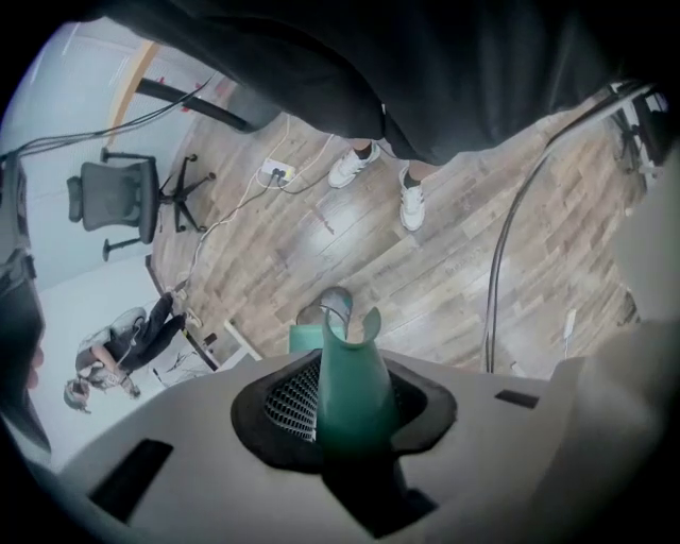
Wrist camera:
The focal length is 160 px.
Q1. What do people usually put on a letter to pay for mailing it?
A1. A postage stamp

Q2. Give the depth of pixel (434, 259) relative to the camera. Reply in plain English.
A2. 71.6 centimetres, roughly.

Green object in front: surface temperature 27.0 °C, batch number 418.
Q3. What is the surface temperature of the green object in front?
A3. 27.0 °C

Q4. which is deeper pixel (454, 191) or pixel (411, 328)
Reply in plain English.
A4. Probably pixel (411, 328).

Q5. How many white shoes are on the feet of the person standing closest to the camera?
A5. There are two white shoes.

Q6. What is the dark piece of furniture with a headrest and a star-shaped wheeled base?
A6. An office chair

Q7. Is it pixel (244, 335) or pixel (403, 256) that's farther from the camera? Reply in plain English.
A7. Pixel (244, 335) is the farther one.

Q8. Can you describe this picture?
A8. A round, wide-angle view of a room with a wood-look floor shows a green object up close, some loose cables, and people nearby.

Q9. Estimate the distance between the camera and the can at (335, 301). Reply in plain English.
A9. 75.2 centimetres, roughly.

